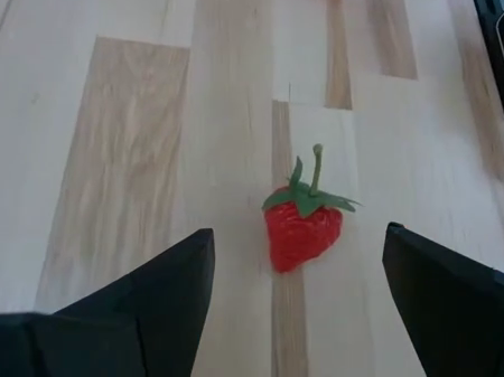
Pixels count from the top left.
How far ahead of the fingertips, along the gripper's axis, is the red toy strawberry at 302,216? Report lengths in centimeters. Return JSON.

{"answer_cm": 2.5}

